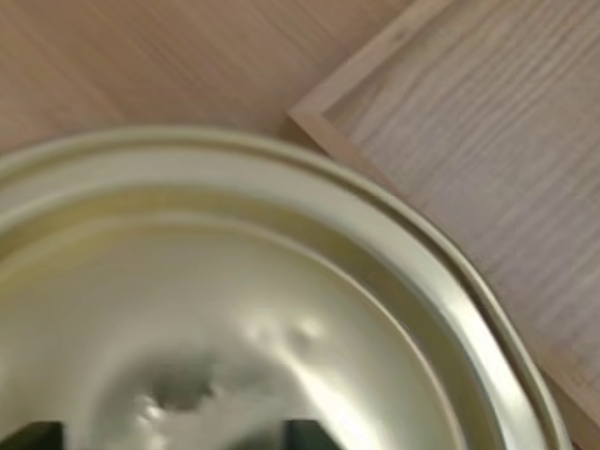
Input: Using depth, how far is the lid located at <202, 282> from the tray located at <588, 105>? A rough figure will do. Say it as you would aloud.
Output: Seven inches.
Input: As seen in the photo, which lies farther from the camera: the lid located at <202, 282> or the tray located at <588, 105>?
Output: The tray.
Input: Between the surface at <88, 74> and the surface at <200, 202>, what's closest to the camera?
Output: The surface at <200, 202>.
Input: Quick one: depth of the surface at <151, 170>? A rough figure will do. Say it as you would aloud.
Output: Six inches.
